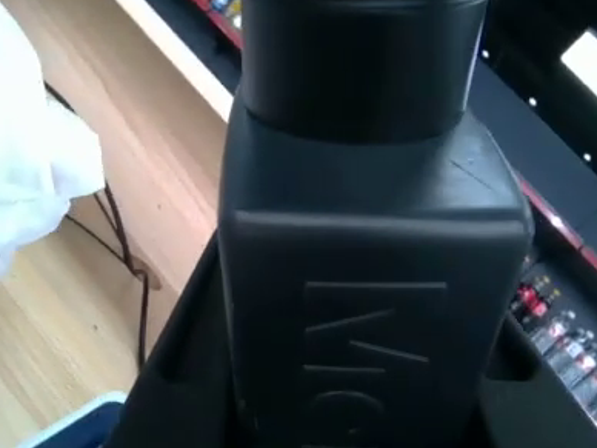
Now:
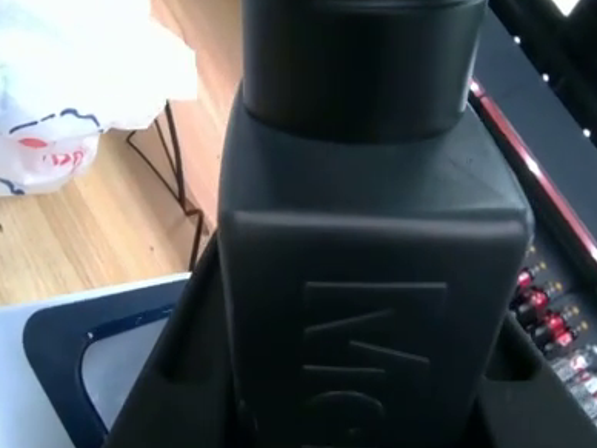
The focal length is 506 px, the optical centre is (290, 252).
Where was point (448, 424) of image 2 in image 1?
on the gripper
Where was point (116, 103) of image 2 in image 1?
[11, 222]
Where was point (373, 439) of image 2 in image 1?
on the gripper
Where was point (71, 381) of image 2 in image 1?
out of view
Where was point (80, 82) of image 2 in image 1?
out of view
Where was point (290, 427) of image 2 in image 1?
on the gripper
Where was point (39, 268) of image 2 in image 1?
out of view
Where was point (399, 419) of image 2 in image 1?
on the gripper
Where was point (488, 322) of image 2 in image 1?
on the gripper
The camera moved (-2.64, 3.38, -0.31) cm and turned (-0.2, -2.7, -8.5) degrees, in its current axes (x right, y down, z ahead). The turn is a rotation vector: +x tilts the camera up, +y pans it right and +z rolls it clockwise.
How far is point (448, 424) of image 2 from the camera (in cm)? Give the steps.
In image 1: it moves with the camera, so can't triangulate
Depth ~ 7.4 cm
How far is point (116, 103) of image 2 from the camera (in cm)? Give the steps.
In image 1: (11, 222)
Lens distortion: small
Corrected for the turn = (11, 222) rotated by (0.2, 2.7, 8.5) degrees = (49, 183)
Disparity in y = 183 - 103 = 80 px
Pixels from centre = 183 - 252 = -69 px
Depth = (focal length * move down - pixels from centre * move ahead) / disparity = (506 * 3.38 - (-69) * (-0.31)) / 80 = (1710.28 - 21.39) / 80 = 1688.89 / 80 = 21.1 cm
